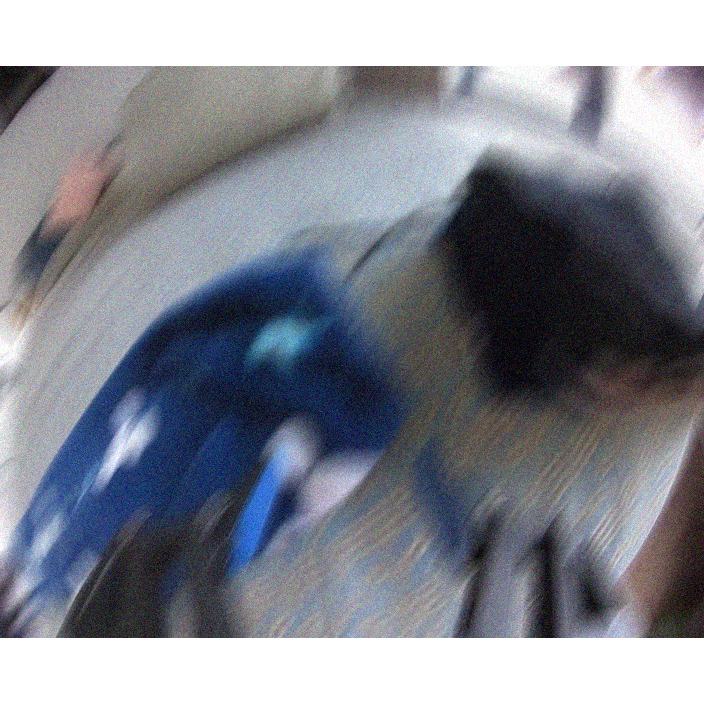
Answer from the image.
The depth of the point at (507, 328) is 17 centimeters.
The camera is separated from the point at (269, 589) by 14 centimeters.
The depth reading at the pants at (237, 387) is 18 centimeters.
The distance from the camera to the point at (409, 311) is 24 centimeters.
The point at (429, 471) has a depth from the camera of 9 centimeters.
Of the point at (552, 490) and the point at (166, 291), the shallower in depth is the point at (552, 490).
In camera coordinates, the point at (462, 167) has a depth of 34 centimeters.
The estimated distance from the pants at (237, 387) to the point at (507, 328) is 19 centimeters.
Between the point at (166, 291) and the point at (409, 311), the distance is 33 centimeters.
